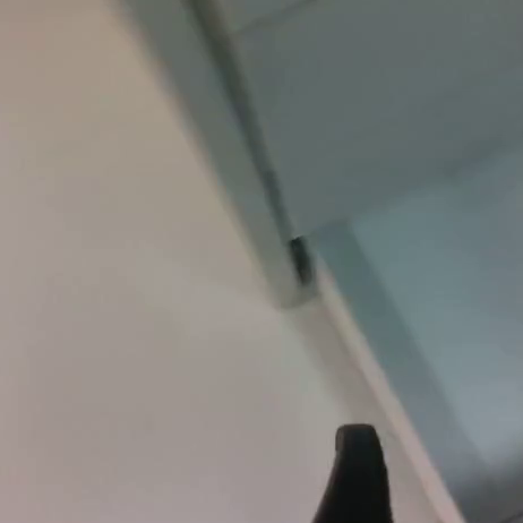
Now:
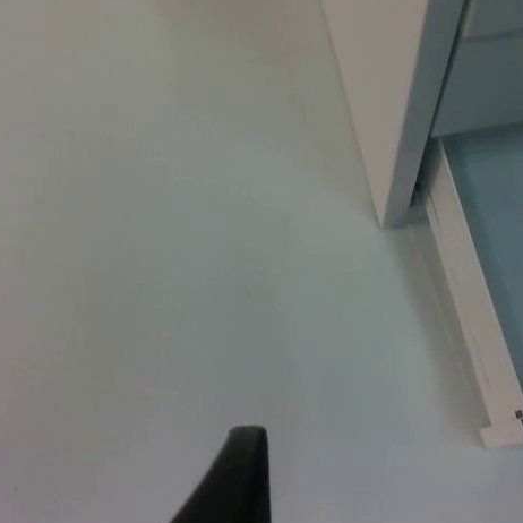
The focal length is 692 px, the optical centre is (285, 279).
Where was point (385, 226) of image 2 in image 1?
[284, 307]
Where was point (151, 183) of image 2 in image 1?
[13, 317]
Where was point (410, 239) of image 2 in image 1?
[314, 315]
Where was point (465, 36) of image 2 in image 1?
[279, 166]
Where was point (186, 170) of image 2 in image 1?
[49, 291]
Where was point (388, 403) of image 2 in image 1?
hidden
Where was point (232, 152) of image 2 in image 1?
[97, 256]
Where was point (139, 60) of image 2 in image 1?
out of view
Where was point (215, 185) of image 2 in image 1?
[86, 301]
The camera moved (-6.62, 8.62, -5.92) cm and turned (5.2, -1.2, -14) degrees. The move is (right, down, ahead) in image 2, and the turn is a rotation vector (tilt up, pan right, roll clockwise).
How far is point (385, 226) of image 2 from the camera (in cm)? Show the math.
Same point in image 1: (284, 307)
Lens distortion: small
Corrected for the turn = (284, 307) rotated by (-5.2, 1.2, 14) degrees = (284, 370)
Shift in y = 370 − 226 = 144 px
Pixels from centre = 370 − 279 = 91 px
Depth = (focal length × move down − pixels from centre × move ahead) / shift = (692 × 8.62 − 91 × (-5.92)) / 144 = (5965.04 − (-538.72)) / 144 = 6503.76 / 144 = 45.2 cm
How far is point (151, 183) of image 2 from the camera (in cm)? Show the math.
Same point in image 1: (13, 317)
Lens distortion: small
Corrected for the turn = (13, 317) rotated by (-5.2, 1.2, 14) degrees = (20, 314)
Shift in x = 20 − 151 = -131 px
Pixels from centre = 20 − 285 = -265 px
Depth = (focal length × move right − pixels from centre × move ahead) / shift = (692 × (-6.62) − (-265) × (-5.92)) / (-131) = (-4581.04 − 1568.8) / (-131) = -6149.84 / (-131) = 46.9 cm
